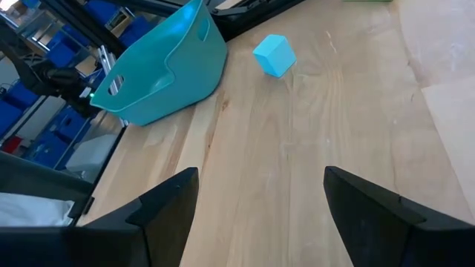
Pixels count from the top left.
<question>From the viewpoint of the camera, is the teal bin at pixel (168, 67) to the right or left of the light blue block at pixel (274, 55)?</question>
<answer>left</answer>
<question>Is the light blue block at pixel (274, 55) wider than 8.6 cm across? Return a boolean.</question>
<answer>false</answer>
